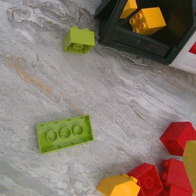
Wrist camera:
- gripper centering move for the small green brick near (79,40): 1.1 cm left; 1.6 cm up
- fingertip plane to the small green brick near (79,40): 15.6 cm
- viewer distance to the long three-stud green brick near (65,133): 21.9 cm
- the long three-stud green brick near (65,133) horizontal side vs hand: left
